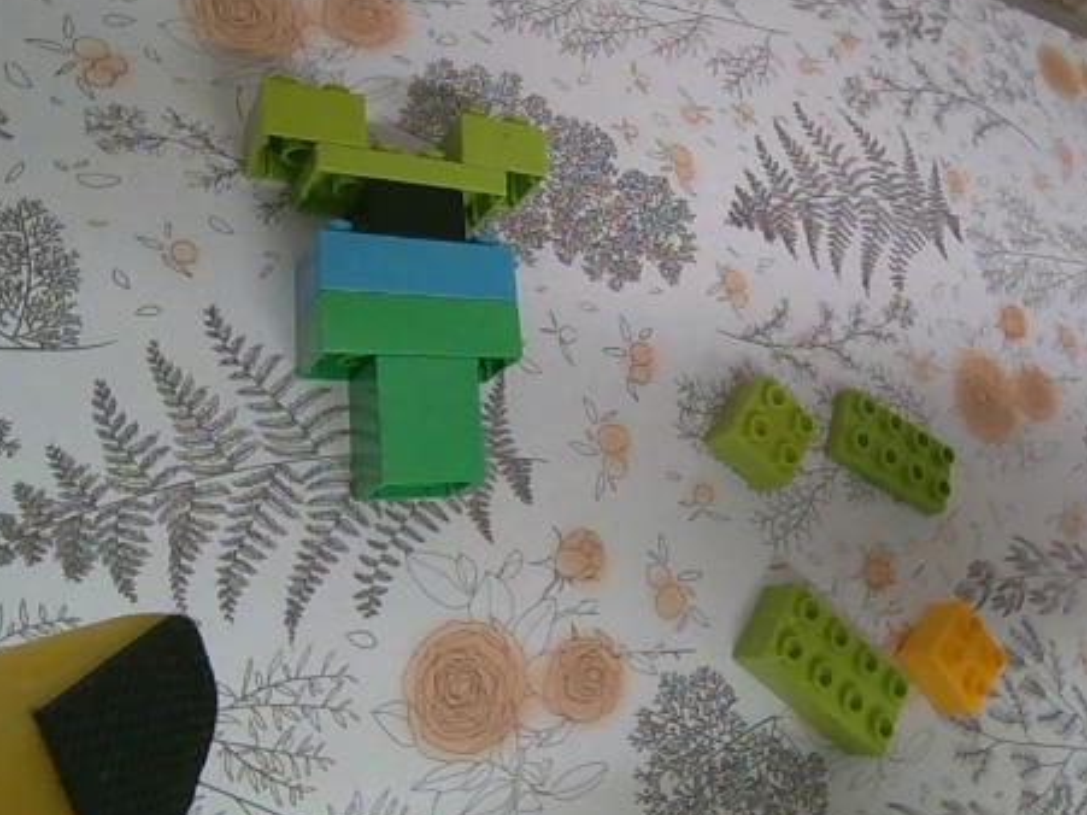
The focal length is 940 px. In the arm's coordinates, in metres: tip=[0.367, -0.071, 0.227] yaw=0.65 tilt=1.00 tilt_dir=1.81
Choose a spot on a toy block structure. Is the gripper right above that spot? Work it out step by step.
Toy block structure: at (406, 292)
Spot straight below the gripper: (264, 711)
Offset right in the picture ≈ 0.016 m
Offset up in the picture ≈ 0.117 m
Picture right, in the arm's axes = (cos(yaw), sin(yaw)) = (cos(0.65), sin(0.65)) = (0.796, 0.605)
Picture up, in the arm's axes = (-sin(yaw), cos(yaw)) = (-0.605, 0.796)
Move = offset right × picture right + offset up × picture up = 0.016 × (0.796, 0.605) + 0.117 × (-0.605, 0.796) = (-0.058, 0.103) m
New position = tip + move = (0.367, -0.071) + (-0.058, 0.103) = (0.309, 0.032) m
Distance to move = √((-0.058)² + 0.103²) = 0.118 m
Lined up (within 0.02 m)? 0.118 ≥ 0.02, so no
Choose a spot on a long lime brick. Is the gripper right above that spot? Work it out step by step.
Long lime brick: at (820, 666)
Spot straight below the gripper: (264, 711)
Offset right in the picture ≈ 0.181 m
Offset up in the picture ≈ 0.015 m
Picture right, in the arm's axes = (cos(yaw), sin(yaw)) = (cos(0.65), sin(0.65)) = (0.796, 0.605)
Picture up, in the arm's axes = (-sin(yaw), cos(yaw)) = (-0.605, 0.796)
Move = offset right × picture right + offset up × picture up = 0.181 × (0.796, 0.605) + 0.015 × (-0.605, 0.796) = (0.135, 0.121) m
New position = tip + move = (0.367, -0.071) + (0.135, 0.121) = (0.502, 0.050) m
Distance to move = √(0.135² + 0.121²) = 0.181 m
Lined up (within 0.02 m)? 0.181 ≥ 0.02, so no
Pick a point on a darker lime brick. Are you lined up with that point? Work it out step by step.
Darker lime brick: at (888, 449)
Spot straight below the gripper: (264, 711)
Offset right in the picture ≈ 0.233 m
Offset up in the picture ≈ 0.104 m
Picture right, in the arm's axes = (cos(yaw), sin(yaw)) = (cos(0.65), sin(0.65)) = (0.796, 0.605)
Picture up, in the arm's axes = (-sin(yaw), cos(yaw)) = (-0.605, 0.796)
Move = offset right × picture right + offset up × picture up = 0.233 × (0.796, 0.605) + 0.104 × (-0.605, 0.796) = (0.123, 0.224) m
New position = tip + move = (0.367, -0.071) + (0.123, 0.224) = (0.490, 0.153) m
Distance to move = √(0.123² + 0.224²) = 0.256 m
Lined up (within 0.02 m)? 0.256 ≥ 0.02, so no
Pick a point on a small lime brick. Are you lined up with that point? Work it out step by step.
Small lime brick: at (762, 430)
Spot straight below the gripper: (264, 711)
Offset right in the picture ≈ 0.161 m
Offset up in the picture ≈ 0.100 m
Picture right, in the arm's axes = (cos(yaw), sin(yaw)) = (cos(0.65), sin(0.65)) = (0.796, 0.605)
Picture up, in the arm's axes = (-sin(yaw), cos(yaw)) = (-0.605, 0.796)
Move = offset right × picture right + offset up × picture up = 0.161 × (0.796, 0.605) + 0.100 × (-0.605, 0.796) = (0.068, 0.177) m
New position = tip + move = (0.367, -0.071) + (0.068, 0.177) = (0.435, 0.106) m
Distance to move = √(0.068² + 0.177²) = 0.190 m
Lined up (within 0.02 m)? 0.190 ≥ 0.02, so no
